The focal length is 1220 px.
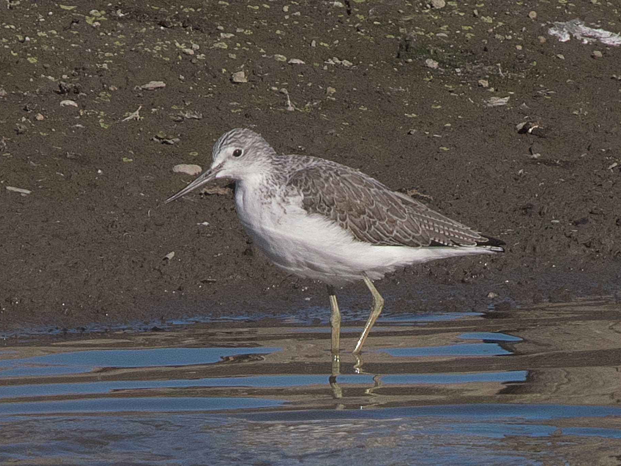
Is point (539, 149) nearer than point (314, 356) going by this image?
No

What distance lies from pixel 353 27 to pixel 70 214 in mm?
4302

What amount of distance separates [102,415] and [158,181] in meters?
3.79

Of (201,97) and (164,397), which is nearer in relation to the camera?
(164,397)

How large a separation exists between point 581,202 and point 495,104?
1.80 m

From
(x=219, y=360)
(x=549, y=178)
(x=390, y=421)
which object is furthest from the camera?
(x=549, y=178)

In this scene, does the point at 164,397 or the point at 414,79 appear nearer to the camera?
the point at 164,397

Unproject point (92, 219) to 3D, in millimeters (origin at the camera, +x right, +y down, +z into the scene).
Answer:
(-1665, -104, 9333)

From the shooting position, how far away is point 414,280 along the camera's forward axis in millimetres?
9283

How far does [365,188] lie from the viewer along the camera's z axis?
818 centimetres

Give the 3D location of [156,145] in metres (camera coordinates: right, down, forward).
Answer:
(-1.29, -0.74, 10.30)

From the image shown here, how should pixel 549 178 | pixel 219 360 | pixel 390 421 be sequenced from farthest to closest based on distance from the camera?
pixel 549 178
pixel 219 360
pixel 390 421

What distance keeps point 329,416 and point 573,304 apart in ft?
9.83

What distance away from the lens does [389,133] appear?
1083 centimetres

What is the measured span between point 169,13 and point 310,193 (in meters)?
5.11

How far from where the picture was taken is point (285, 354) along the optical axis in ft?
24.7

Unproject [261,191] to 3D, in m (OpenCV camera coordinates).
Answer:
(-0.31, -0.26, 7.69)

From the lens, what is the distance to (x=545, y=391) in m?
6.67

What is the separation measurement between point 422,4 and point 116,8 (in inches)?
127

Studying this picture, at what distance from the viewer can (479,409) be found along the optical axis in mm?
6369

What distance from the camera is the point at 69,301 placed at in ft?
28.0

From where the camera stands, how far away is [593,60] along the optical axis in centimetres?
1253

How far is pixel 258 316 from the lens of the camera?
851 centimetres
